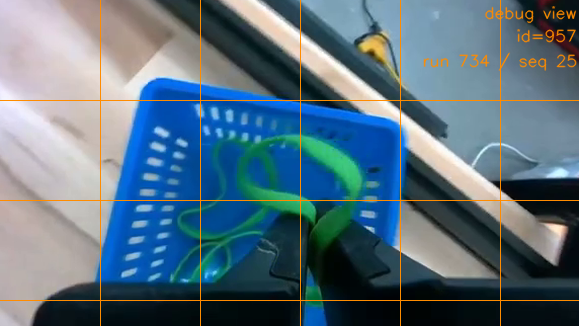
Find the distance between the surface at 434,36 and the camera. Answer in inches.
About 43.5 inches
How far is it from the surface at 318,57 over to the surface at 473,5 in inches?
About 48.2 inches
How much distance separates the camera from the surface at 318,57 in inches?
About 7.6 inches
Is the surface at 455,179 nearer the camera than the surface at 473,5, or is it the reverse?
The surface at 455,179
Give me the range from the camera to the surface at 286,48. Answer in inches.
About 7.3 inches
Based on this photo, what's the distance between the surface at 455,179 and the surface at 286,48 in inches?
About 4.8 inches
